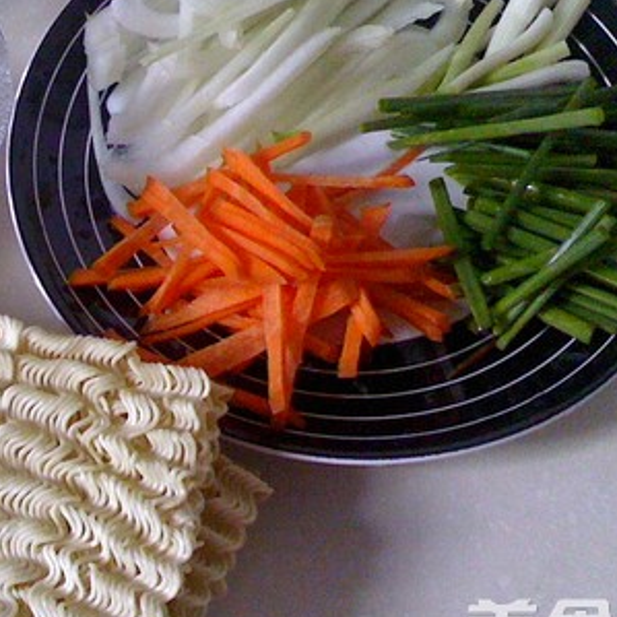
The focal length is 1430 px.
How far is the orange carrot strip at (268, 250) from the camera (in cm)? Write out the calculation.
Endpoints: (220, 225), (304, 277)
True size ≈ 2.7 cm
Size in pixels = √((304 − 220)² + (277 − 225)²) = 99 px
Depth = focal length × true size ÷ size in pixels = 1430 × 2.7 ÷ 99 = 39.0 cm
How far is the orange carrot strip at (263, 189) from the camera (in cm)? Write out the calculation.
Endpoints: (226, 152), (314, 222)
True size ≈ 3.2 cm
Size in pixels = √((314 − 226)² + (222 − 152)²) = 112 px
Depth = focal length × true size ÷ size in pixels = 1430 × 3.2 ÷ 112 = 40.9 cm
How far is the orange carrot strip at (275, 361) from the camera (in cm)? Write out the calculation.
Endpoints: (274, 283), (281, 423)
True size ≈ 3.8 cm
Size in pixels = √((281 − 274)² + (423 − 283)²) = 140 px
Depth = focal length × true size ÷ size in pixels = 1430 × 3.8 ÷ 140 = 38.8 cm
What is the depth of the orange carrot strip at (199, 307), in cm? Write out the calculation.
Endpoints: (154, 332), (254, 286)
True size ≈ 3.1 cm
Size in pixels = √((254 − 154)² + (332 − 286)²) = 110 px
Depth = focal length × true size ÷ size in pixels = 1430 × 3.1 ÷ 110 = 40.3 cm
